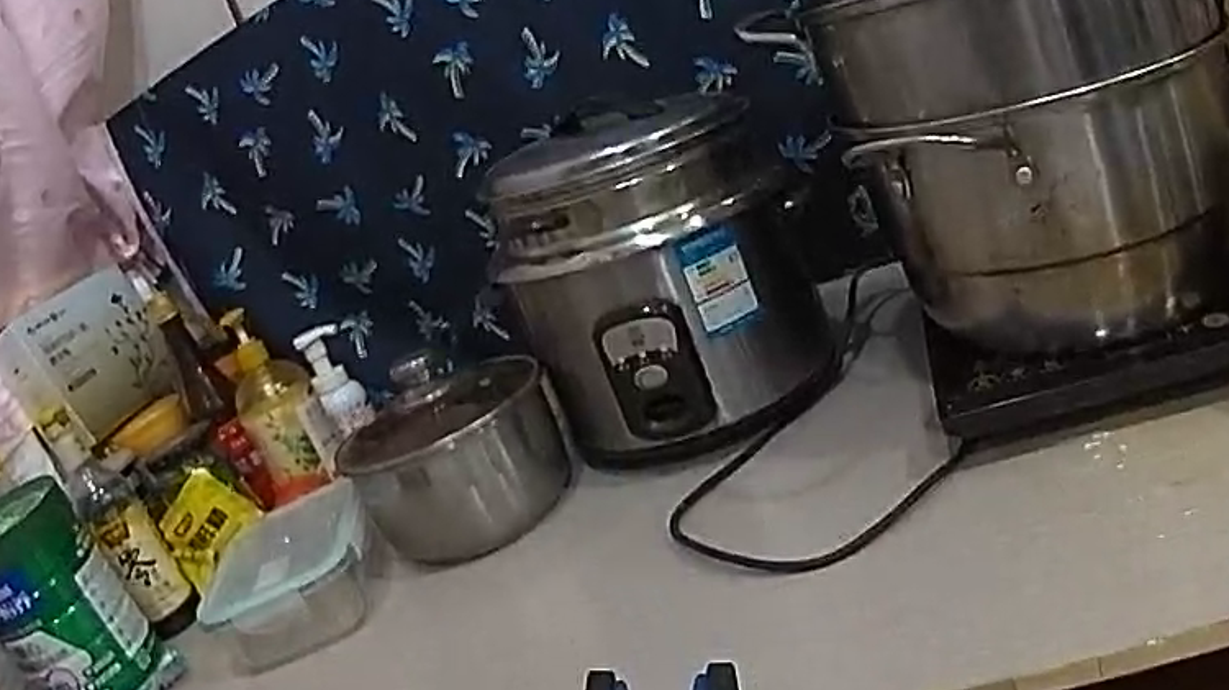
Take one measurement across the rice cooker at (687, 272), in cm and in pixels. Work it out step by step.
Real span ≈ 23.1 cm
Endpoints: (510, 312), (797, 248)
Span in the image = √((797 - 510)² + (312 - 248)²) = 294 px
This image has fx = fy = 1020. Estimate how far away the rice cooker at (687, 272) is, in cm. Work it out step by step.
Distance from the camera = focal length · real span / span in the image = 1020 · 23.1 / 294 = 80.1 cm
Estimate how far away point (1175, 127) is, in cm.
54.1
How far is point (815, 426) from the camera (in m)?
0.786
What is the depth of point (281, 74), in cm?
99.3
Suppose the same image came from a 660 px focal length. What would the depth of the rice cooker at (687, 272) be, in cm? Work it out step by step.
Distance from the camera = focal length · real span / span in the image = 660 · 23.1 / 294 = 51.9 cm
